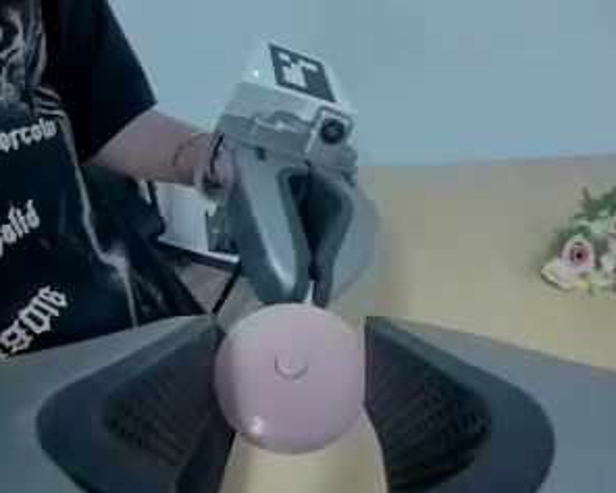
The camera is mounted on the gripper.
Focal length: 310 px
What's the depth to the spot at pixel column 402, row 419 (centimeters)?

Roughly 9.2 centimeters from the viewpoint.

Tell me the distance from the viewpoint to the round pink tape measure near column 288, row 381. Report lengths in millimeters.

About 108 millimeters.

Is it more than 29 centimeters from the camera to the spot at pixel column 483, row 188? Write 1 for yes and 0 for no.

1

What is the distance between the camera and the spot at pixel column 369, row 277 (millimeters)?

427 millimeters.

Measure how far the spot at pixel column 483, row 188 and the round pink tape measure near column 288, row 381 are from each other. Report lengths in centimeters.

They're about 60.6 centimeters apart.

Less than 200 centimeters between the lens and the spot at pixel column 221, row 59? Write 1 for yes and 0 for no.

1

